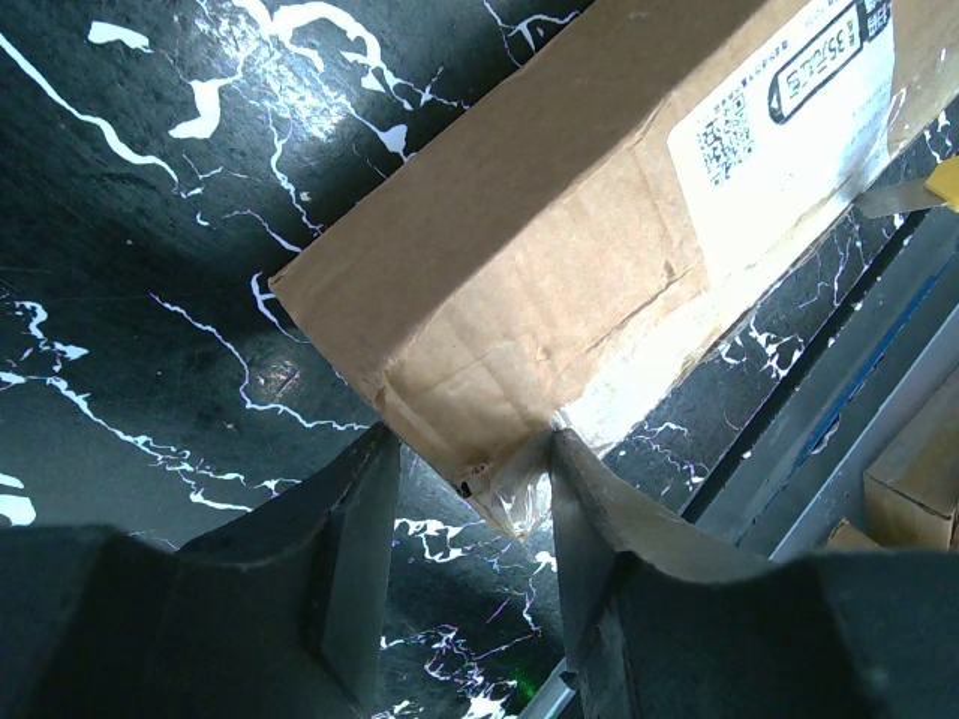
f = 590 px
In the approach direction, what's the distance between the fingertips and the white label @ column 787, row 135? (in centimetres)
5.2cm
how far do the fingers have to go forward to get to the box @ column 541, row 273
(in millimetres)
11mm
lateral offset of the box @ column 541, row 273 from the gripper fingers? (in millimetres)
right 14mm
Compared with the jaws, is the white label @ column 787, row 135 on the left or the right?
right
